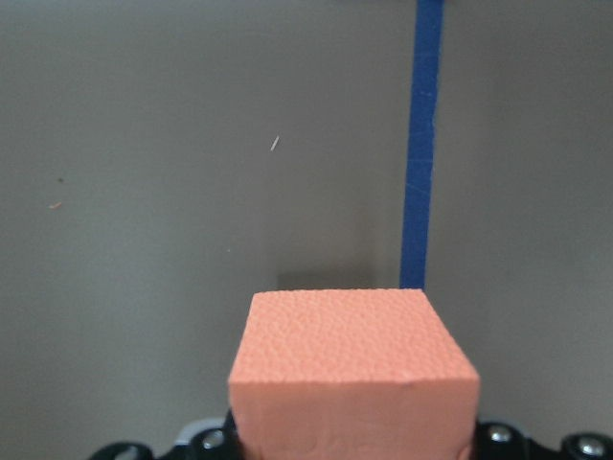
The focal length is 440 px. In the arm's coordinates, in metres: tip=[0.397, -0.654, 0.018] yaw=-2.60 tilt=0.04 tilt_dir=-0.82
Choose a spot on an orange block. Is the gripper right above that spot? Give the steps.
Orange block: at (351, 374)
Where the gripper would land: (338, 370)
Error right in the picture ≈ 0.000 m
Error up in the picture ≈ 0.027 m
Picture right, in the arm's axes = (cos(yaw), sin(yaw)) = (cos(-2.60), sin(-2.60)) = (-0.857, -0.516)
Picture up, in the arm's axes = (-sin(yaw), cos(yaw)) = (0.516, -0.857)
Move = error right · picture right + error up · picture up = 0.000 · (-0.857, -0.516) + 0.027 · (0.516, -0.857) = (0.014, -0.023) m
Target = tip + move = (0.397, -0.654) + (0.014, -0.023) = (0.411, -0.677) m
Length of the move = √(0.014² + (-0.023)²) = 0.027 m
Lined up (within 0.02 m)? 0.027 ≥ 0.02, so no
